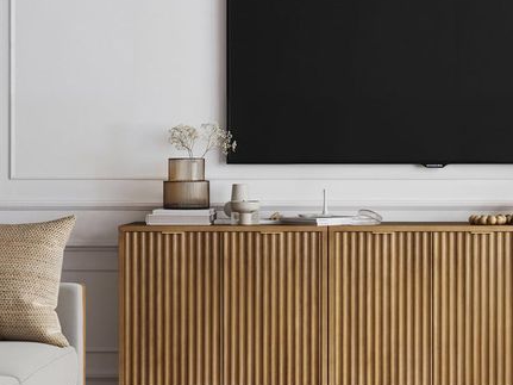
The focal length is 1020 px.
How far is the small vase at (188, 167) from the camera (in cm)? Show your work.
Edges: (167, 168), (205, 169)
Real span ≈ 14.9 cm
Apparent span = √((205 − 167)² + (169 − 168)²) = 38 px
Depth = focal length × real span ÷ apparent span = 1020 × 14.9 ÷ 38 = 399.9 cm
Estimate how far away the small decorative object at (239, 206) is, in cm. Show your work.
Edges: (242, 184), (242, 224)
Real span ≈ 15.7 cm
Apparent span = 224 − 184 = 40 px
Depth = focal length × real span ÷ apparent span = 1020 × 15.7 ÷ 40 = 400.4 cm
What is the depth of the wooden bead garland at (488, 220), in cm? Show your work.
Edges: (468, 220), (510, 219)
Real span ≈ 16.2 cm
Apparent span = √((510 − 468)² + (220 − 219)²) = 42 px
Depth = focal length × real span ÷ apparent span = 1020 × 16.2 ÷ 42 = 393.4 cm
